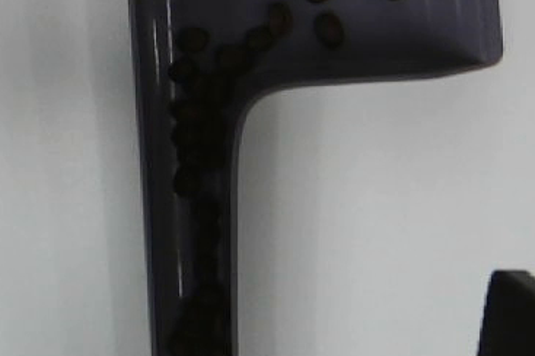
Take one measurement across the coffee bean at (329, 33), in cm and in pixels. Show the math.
Actual size ≈ 1.1 cm
Edge pixels: (323, 13), (335, 48)
Size in the image = √((335 − 323)² + (48 − 13)²) = 37 px
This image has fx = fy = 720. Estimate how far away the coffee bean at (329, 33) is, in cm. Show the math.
Distance = focal length × actual size ÷ size in the image = 720 × 1.1 ÷ 37 = 21.4 cm
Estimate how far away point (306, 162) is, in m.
0.243
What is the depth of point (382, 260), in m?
0.258
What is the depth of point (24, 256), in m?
0.243
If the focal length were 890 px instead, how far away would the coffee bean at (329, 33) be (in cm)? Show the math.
Distance = focal length × actual size ÷ size in the image = 890 × 1.1 ÷ 37 = 26.5 cm
